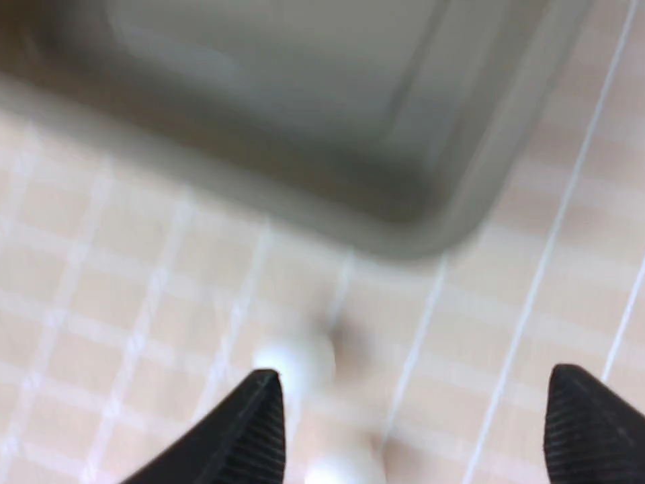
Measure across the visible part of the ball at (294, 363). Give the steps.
Physical span ≈ 3.4 cm
Opposite edges: (289, 334), (301, 398)
Apparent span = sqrt((301 - 289)^2 + (398 - 334)^2) = 65 px
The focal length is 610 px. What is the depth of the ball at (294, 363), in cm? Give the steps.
Depth = focal length * physical span / apparent span = 610 * 3.4 / 65 = 31.9 cm
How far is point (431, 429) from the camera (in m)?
0.31
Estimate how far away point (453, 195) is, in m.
0.23
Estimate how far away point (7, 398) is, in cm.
32.8
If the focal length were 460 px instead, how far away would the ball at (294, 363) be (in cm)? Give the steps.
Depth = focal length * physical span / apparent span = 460 * 3.4 / 65 = 24.1 cm
